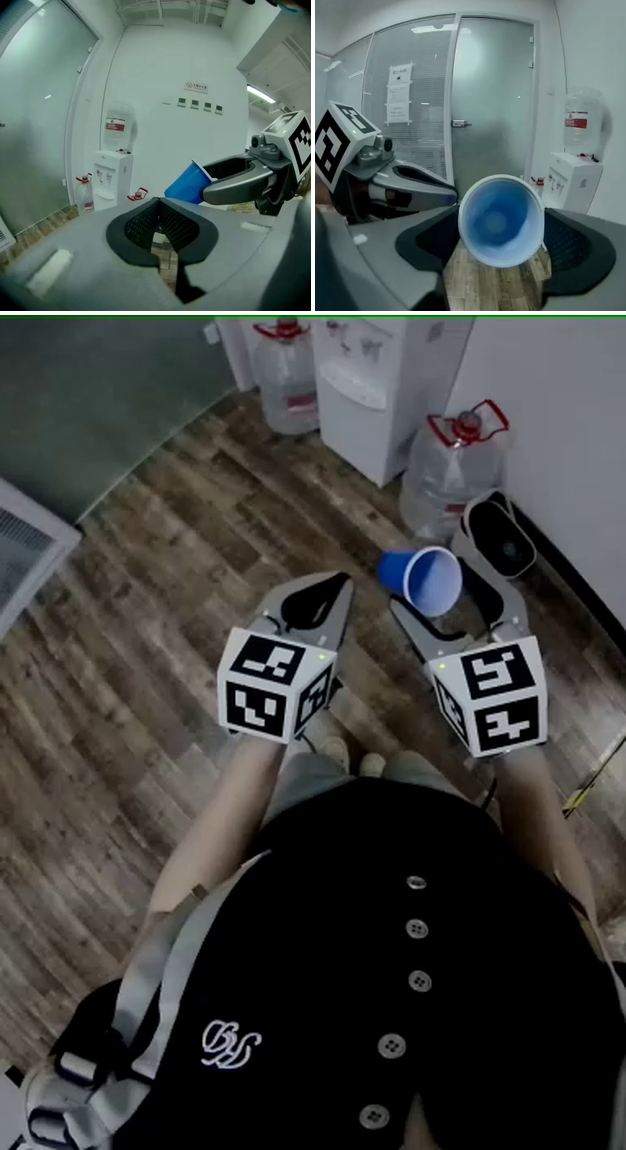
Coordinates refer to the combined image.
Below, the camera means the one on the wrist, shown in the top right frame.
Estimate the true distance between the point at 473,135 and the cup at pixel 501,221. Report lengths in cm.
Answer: 122.6
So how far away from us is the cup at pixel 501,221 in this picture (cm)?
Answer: 10.5
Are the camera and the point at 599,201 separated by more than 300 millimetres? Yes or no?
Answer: Yes
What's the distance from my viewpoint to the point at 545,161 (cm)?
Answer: 118.4
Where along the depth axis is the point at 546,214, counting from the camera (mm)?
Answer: 70
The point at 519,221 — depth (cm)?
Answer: 9.6
